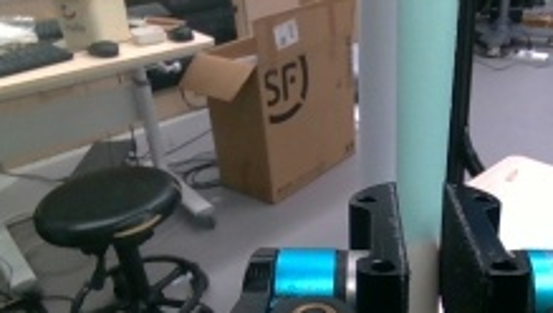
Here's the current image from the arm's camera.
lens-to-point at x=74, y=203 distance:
129cm.
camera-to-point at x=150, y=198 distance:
128cm.
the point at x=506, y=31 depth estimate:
392cm.
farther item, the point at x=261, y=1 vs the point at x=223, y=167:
The point at x=261, y=1.
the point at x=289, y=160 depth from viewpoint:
207cm.
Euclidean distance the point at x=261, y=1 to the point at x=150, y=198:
197cm.
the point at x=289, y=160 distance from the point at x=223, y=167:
28cm.
